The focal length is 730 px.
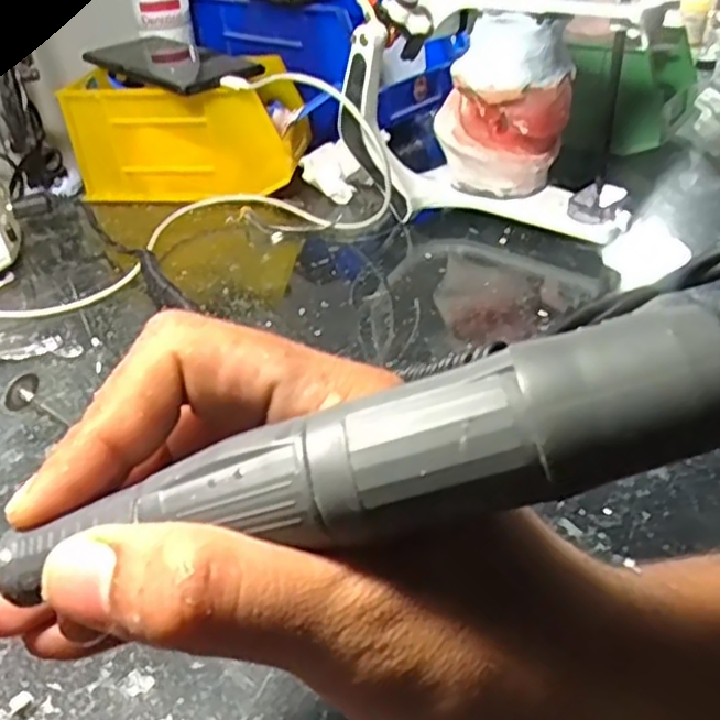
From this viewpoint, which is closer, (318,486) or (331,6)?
(318,486)

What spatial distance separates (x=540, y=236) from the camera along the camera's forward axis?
1.620 feet

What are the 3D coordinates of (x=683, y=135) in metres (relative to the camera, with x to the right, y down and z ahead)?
(0.286, -0.198, 0.647)

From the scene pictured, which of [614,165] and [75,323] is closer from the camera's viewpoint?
[75,323]

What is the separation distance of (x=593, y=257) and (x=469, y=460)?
1.264 feet

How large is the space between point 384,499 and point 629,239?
26.86 inches

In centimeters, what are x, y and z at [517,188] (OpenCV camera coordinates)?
(10.6, -11.4, 48.8)

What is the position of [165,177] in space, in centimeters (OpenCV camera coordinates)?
(-15.2, -14.2, 57.0)

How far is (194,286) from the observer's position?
465mm

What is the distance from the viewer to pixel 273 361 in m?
0.153

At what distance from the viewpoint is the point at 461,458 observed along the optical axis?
12.3 centimetres

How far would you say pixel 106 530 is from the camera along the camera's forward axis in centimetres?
13.4

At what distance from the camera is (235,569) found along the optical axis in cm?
12.2

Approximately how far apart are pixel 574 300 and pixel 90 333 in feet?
1.022

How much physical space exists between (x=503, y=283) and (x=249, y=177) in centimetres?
21.1

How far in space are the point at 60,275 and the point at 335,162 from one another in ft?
0.714

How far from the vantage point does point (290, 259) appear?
490 mm

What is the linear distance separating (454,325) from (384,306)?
5.89 inches

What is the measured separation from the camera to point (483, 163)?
1.593 feet

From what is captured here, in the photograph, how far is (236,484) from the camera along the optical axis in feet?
0.439

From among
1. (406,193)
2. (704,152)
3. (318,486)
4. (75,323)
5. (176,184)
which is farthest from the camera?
(704,152)

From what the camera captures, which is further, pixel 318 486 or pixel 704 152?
pixel 704 152

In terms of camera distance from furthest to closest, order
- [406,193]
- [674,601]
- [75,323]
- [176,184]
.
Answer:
[176,184] → [406,193] → [75,323] → [674,601]
